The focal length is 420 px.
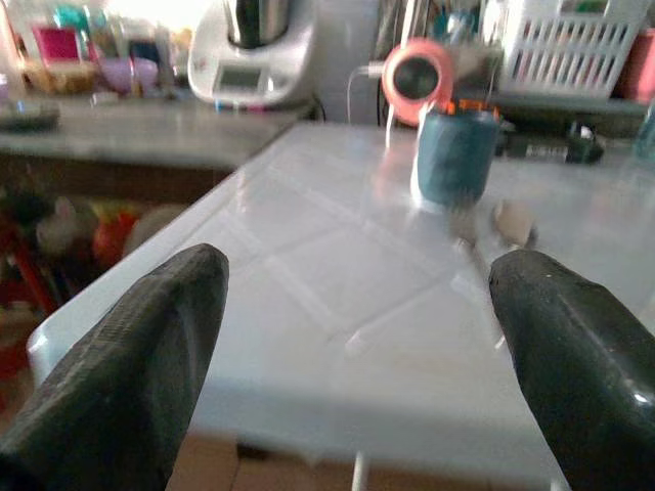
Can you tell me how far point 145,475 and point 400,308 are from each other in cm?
21.1

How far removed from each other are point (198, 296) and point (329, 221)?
0.306 m

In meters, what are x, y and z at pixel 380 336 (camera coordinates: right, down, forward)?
(0.031, 0.055, 0.236)

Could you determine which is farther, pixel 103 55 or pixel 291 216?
pixel 103 55

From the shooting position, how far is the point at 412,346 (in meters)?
0.229

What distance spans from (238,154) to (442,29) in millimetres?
660

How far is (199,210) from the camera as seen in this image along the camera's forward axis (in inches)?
15.61

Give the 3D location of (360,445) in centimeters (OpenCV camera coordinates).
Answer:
(1.7, 9.9, 19.7)

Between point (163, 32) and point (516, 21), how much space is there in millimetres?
946

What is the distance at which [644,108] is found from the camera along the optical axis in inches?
31.12

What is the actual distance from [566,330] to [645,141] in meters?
0.887

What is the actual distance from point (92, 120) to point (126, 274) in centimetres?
63.5

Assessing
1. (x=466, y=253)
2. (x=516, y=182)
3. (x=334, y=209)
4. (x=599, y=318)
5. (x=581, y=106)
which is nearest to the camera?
(x=599, y=318)

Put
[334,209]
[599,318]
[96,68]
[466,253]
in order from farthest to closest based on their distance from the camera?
[96,68], [334,209], [466,253], [599,318]

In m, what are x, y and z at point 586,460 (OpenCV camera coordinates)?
(0.042, 0.036, 0.066)

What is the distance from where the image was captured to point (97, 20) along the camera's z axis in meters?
1.167

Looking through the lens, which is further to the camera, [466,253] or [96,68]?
[96,68]

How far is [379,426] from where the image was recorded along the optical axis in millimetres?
192

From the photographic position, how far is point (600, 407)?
62mm

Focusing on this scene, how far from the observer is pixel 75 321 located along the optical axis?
238 millimetres

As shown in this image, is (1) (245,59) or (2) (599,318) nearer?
(2) (599,318)

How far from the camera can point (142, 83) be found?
1058 mm

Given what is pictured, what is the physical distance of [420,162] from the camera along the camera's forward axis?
420mm
